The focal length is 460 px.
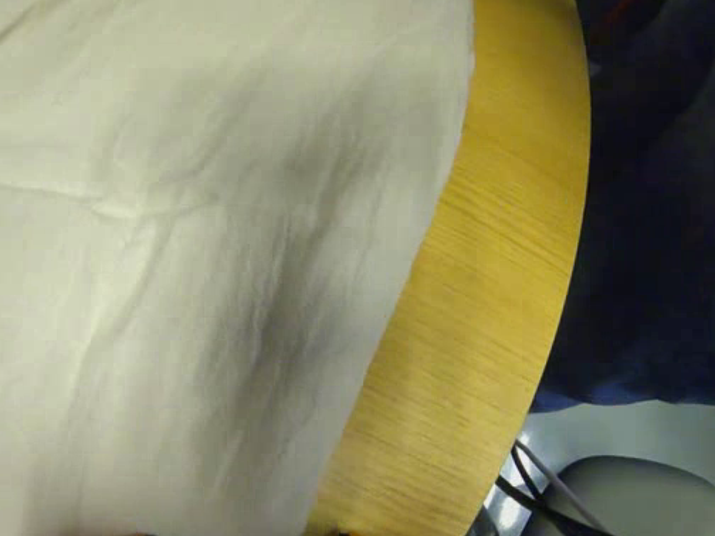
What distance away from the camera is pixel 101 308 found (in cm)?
14.8

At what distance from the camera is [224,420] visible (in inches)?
5.80

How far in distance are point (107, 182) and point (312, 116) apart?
0.307 ft

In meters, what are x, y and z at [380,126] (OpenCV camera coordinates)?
(0.013, -0.073, 0.200)

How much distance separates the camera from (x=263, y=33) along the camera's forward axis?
206 millimetres

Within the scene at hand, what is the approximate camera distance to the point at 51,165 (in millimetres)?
162

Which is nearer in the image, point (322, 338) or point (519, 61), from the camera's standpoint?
point (322, 338)

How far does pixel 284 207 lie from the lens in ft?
0.580

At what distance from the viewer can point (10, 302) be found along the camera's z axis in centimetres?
14.0

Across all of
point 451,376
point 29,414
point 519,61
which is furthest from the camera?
point 519,61

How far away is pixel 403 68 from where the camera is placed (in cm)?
21.6

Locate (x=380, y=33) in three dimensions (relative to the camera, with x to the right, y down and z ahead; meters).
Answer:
(0.022, -0.148, 0.221)

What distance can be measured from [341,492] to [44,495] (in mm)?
117

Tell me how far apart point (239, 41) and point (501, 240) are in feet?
0.542

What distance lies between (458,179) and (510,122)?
0.060 metres

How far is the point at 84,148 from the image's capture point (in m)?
0.167

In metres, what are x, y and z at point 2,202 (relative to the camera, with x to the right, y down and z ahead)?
(-0.148, -0.042, 0.152)

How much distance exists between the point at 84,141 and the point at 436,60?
18.2cm

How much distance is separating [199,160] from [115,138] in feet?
0.135

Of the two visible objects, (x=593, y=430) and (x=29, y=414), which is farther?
(x=593, y=430)

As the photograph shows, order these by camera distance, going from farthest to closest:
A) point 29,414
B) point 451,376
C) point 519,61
point 519,61 → point 451,376 → point 29,414

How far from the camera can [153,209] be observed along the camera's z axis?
0.165 metres

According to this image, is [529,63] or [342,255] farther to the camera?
[529,63]
